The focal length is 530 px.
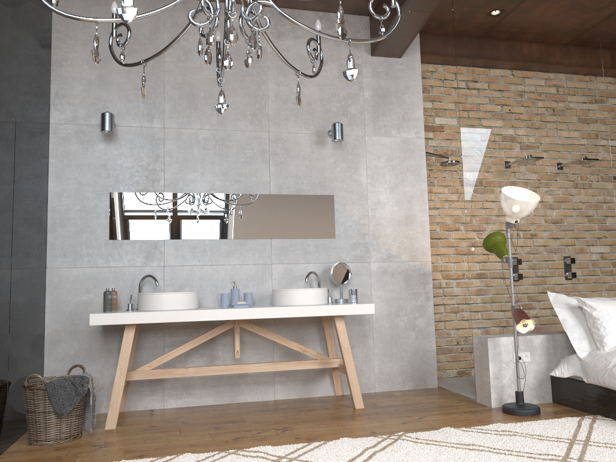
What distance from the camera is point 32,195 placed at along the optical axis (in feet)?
12.1

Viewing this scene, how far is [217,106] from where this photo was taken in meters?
2.67

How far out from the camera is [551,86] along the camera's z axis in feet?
14.8

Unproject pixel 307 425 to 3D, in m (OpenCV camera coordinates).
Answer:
(0.00, 1.28, 3.50)

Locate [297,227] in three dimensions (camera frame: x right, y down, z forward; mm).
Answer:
(-89, -33, 4522)

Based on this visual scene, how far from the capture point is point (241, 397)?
4.27m

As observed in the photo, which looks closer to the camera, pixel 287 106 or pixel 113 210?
pixel 113 210

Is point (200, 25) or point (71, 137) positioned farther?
point (71, 137)

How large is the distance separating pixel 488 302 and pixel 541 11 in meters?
2.55

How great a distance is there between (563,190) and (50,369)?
169 inches

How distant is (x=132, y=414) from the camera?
3968 millimetres

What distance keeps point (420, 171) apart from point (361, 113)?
743mm

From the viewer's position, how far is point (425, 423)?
3.47 m

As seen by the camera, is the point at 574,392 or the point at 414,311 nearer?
the point at 574,392

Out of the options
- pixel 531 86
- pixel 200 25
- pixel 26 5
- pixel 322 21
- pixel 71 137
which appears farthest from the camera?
pixel 322 21

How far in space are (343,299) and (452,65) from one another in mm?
2815

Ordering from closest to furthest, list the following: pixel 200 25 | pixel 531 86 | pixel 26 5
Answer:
pixel 200 25, pixel 26 5, pixel 531 86

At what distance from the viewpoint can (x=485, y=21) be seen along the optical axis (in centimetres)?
443

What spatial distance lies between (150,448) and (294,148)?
2.61m

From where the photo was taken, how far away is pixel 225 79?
453cm

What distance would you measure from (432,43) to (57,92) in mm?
3458

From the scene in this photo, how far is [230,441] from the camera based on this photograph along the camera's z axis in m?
3.18

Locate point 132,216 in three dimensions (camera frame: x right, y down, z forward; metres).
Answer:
(-1.39, -0.11, 4.23)
